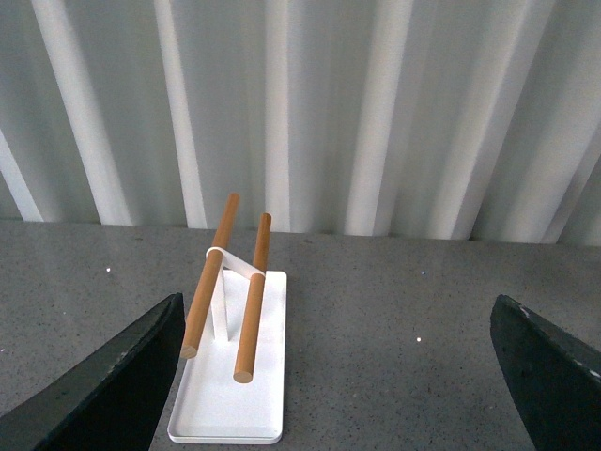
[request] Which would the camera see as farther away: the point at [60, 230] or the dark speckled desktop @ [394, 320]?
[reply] point at [60, 230]
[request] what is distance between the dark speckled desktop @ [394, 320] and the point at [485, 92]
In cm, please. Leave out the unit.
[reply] 36.0
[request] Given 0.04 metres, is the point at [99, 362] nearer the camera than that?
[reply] No
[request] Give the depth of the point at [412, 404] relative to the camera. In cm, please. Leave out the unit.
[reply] 40.1
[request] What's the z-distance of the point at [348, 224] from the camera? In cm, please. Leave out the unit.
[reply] 69.0
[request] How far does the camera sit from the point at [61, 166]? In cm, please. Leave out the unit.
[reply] 65.7
